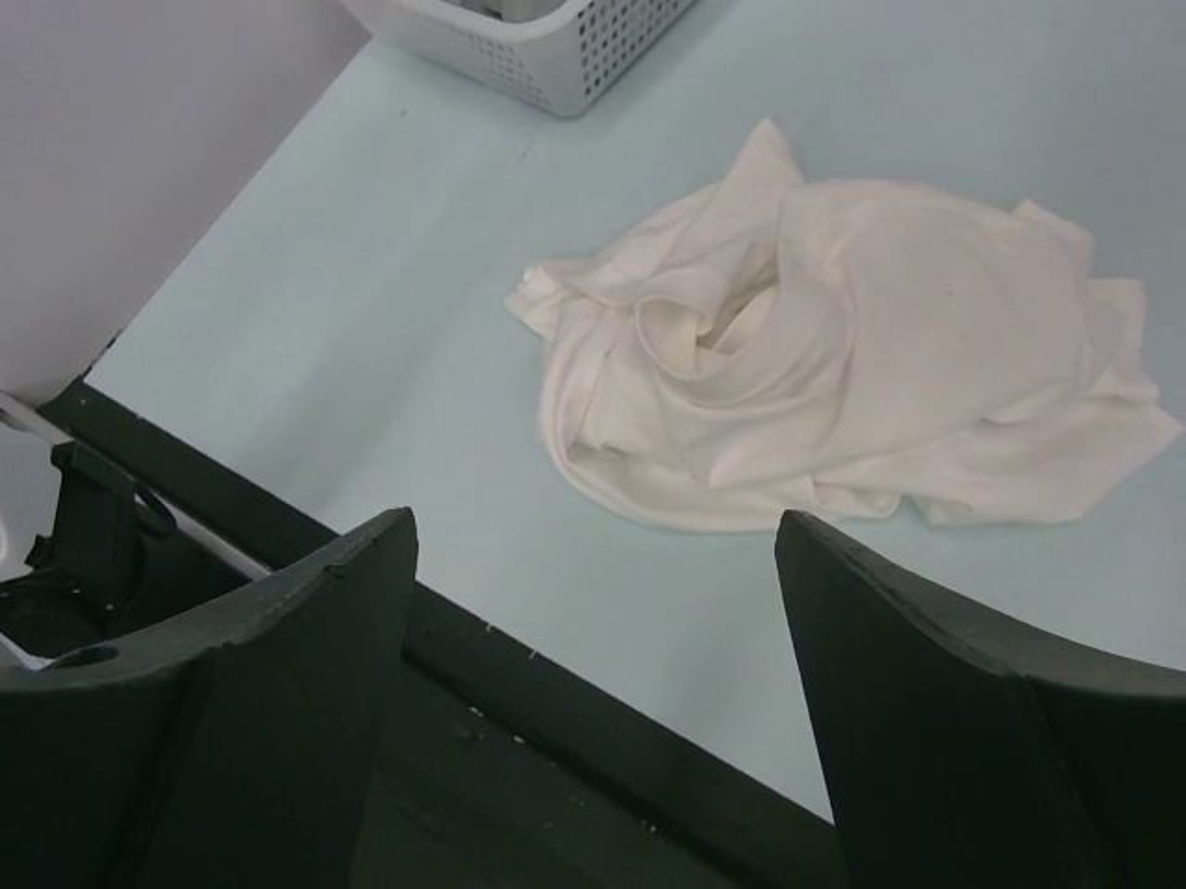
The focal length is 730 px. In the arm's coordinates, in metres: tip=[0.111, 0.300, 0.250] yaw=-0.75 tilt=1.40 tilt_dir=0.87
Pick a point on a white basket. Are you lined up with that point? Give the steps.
White basket: at (558, 60)
Spot straight below the gripper: (746, 710)
Gap right in the image ~ -0.076 m
Gap up in the image ~ 0.414 m
Image right, in the arm's axes = (cos(yaw), sin(yaw)) = (cos(-0.75), sin(-0.75)) = (0.732, -0.682)
Image up, in the arm's axes = (-sin(yaw), cos(yaw)) = (0.682, 0.732)
Move = gap right * image right + gap up * image up = -0.076 * (0.732, -0.682) + 0.414 * (0.682, 0.732) = (0.227, 0.355) m
New position = tip + move = (0.111, 0.300) + (0.227, 0.355) = (0.338, 0.655) m
Length of the move = sqrt(0.227**2 + 0.355**2) = 0.421 m
Lined up (within 0.02 m)? 0.421 >= 0.02, so no
